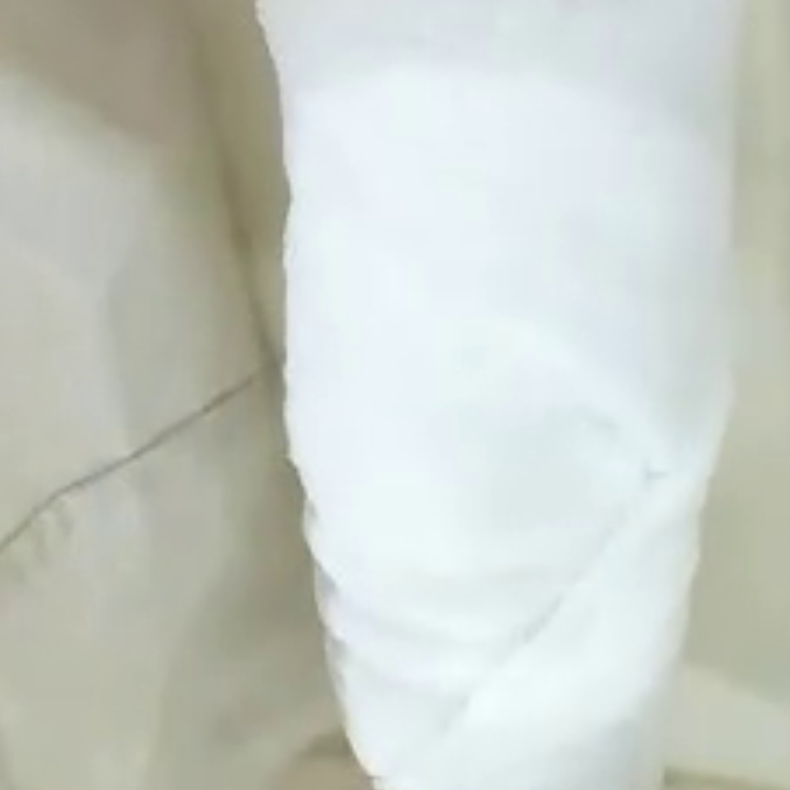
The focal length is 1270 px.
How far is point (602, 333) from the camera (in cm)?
21.4
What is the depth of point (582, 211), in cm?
20.0
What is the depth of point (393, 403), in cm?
23.2
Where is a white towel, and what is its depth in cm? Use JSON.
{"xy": [505, 309], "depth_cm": 21.4}
